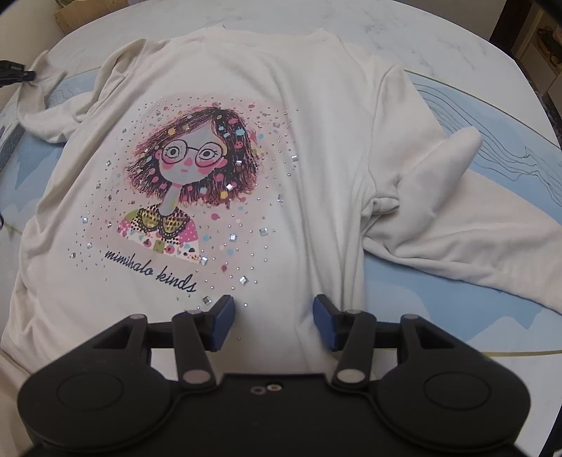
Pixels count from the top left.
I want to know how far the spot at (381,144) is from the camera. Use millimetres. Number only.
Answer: 191
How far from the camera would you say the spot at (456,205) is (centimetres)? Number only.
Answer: 18.3
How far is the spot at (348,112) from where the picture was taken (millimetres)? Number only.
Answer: 210
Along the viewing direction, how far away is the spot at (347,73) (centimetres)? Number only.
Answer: 23.4
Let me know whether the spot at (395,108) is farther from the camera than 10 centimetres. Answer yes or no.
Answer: yes
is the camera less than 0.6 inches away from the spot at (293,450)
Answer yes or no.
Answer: no
